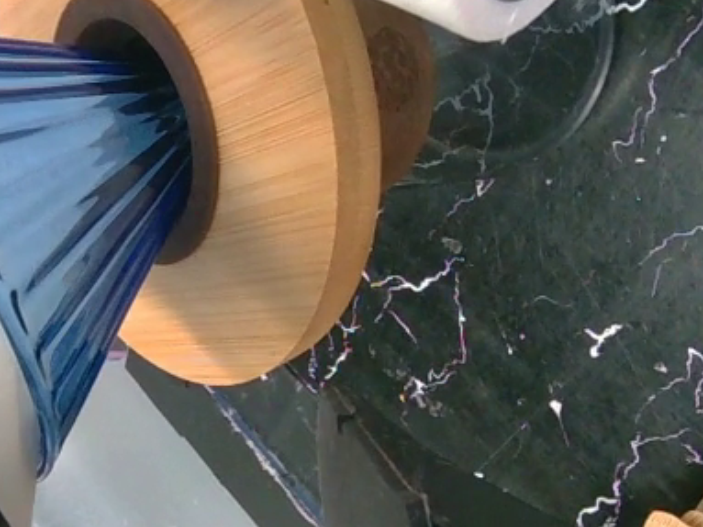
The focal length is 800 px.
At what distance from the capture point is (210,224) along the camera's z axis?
6.16 inches

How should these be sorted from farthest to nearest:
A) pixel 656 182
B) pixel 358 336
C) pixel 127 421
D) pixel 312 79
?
pixel 127 421
pixel 358 336
pixel 656 182
pixel 312 79

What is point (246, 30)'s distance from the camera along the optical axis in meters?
0.135

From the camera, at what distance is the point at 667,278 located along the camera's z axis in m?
0.258

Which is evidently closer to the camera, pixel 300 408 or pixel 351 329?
pixel 351 329

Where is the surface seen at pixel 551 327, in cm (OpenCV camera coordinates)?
(6.7, 2.3, 29.0)

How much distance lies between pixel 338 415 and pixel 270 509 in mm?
346

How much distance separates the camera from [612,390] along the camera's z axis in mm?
282

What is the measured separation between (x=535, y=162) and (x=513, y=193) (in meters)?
0.014

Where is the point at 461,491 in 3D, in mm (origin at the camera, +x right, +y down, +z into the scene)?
(12, 26, 94)

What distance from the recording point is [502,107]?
10.83 inches

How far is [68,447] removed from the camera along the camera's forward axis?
0.645 m

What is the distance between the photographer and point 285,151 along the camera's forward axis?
138 millimetres

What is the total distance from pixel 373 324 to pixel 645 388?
113mm

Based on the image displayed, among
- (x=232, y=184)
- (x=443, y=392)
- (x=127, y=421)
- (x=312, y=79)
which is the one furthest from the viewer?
(x=127, y=421)

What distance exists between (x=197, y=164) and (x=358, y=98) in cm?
3.9

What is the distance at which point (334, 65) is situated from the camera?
12.8 centimetres

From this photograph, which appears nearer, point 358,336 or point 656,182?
point 656,182

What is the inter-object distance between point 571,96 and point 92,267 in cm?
18.0

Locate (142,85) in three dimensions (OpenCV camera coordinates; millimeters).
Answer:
(-40, -34, 151)

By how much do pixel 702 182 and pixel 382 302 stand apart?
0.133 metres

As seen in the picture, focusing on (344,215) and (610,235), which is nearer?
(344,215)

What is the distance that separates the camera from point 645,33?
0.240 meters
